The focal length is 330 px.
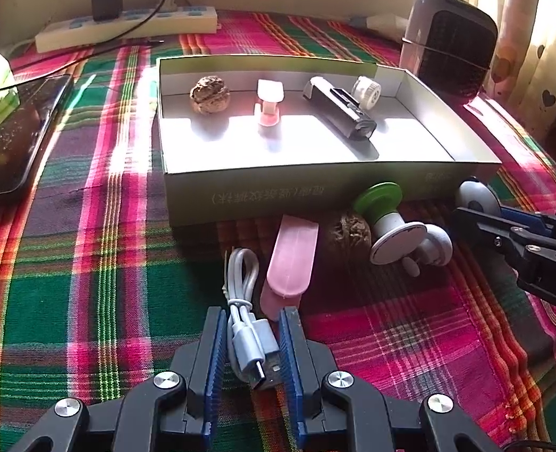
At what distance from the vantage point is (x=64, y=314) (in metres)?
0.12

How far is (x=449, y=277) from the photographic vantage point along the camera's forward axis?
0.575ft

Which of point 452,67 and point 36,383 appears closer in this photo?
point 36,383

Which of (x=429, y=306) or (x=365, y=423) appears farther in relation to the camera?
(x=429, y=306)

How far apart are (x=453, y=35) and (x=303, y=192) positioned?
29.4 centimetres

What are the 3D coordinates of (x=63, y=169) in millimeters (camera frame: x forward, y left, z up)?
(179, 139, 38)

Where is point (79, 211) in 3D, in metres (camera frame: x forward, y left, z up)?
(0.160, 0.111, 0.009)

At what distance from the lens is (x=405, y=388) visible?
128 mm

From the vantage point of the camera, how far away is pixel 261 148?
0.22 metres

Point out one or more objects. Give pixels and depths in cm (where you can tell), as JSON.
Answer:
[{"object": "phone", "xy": [2, 143], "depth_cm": 17.1}, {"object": "coiled white USB cable", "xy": [246, 329]}, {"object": "power strip", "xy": [125, 23], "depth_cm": 33.2}, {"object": "pink case", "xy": [292, 260], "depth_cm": 13.6}, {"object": "green-and-white spool", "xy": [385, 218], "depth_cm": 16.2}]

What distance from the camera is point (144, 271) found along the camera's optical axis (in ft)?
0.48

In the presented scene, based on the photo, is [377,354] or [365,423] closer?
[365,423]

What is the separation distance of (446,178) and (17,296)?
0.865ft

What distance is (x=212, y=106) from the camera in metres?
0.22

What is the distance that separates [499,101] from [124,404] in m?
0.64

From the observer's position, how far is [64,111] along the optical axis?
0.22 metres

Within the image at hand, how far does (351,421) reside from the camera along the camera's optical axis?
0.209 feet

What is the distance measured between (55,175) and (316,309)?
0.587ft
